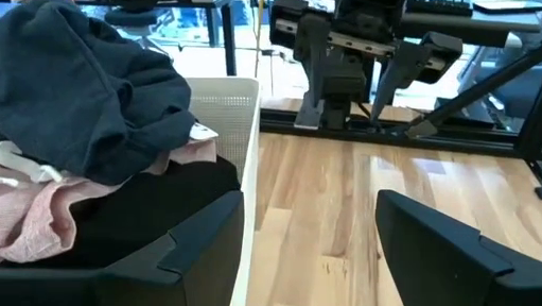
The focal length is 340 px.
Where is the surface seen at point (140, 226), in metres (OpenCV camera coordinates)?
(-0.082, 0.046, 0.215)

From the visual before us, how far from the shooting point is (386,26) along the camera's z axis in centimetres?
32.6

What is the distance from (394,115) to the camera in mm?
868

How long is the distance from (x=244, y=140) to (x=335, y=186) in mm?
273

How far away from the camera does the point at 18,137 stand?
217 millimetres

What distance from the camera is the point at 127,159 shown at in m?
0.233

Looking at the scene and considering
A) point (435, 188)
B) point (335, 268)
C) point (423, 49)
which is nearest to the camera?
point (423, 49)

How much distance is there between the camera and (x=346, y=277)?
0.480 meters

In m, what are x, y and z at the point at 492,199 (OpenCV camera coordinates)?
(0.404, 0.084, 0.623)

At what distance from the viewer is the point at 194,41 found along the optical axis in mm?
3469

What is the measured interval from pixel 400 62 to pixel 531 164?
23.38 inches

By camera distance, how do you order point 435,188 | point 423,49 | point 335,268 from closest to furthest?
point 423,49 < point 335,268 < point 435,188

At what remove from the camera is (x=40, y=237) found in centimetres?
19.5

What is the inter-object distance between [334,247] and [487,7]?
0.941m

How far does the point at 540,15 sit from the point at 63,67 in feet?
4.209

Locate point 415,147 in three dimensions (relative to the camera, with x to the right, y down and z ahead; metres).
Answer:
(0.327, -0.013, 0.776)

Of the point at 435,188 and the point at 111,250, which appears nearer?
the point at 111,250

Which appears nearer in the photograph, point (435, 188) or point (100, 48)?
point (100, 48)

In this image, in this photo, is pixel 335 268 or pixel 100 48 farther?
pixel 335 268

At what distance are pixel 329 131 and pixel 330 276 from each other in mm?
389

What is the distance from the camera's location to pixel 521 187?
653 millimetres

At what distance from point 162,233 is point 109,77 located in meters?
0.117

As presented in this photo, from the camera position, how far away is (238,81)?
1.355 ft
